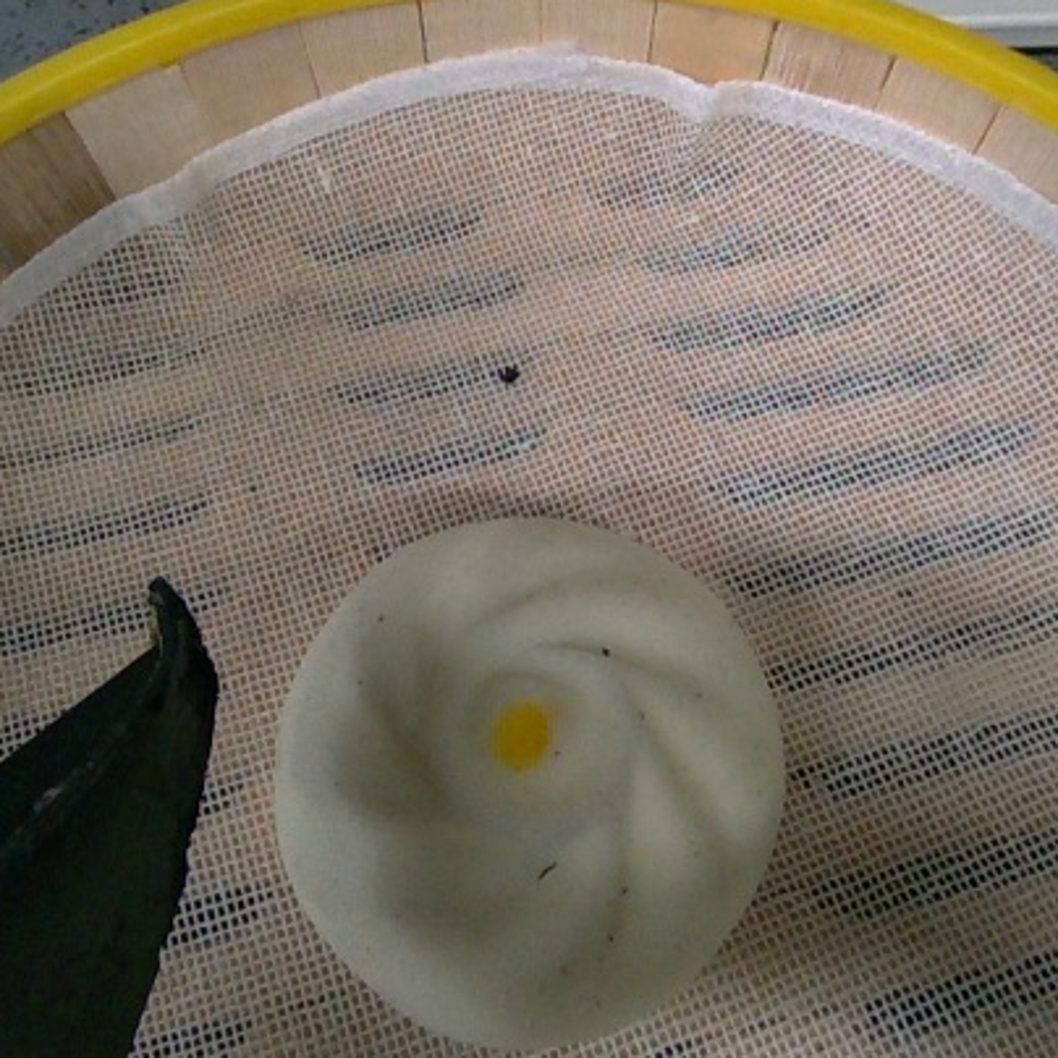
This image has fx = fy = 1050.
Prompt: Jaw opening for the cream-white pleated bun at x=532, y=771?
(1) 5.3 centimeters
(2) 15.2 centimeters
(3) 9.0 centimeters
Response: (1) 5.3 centimeters

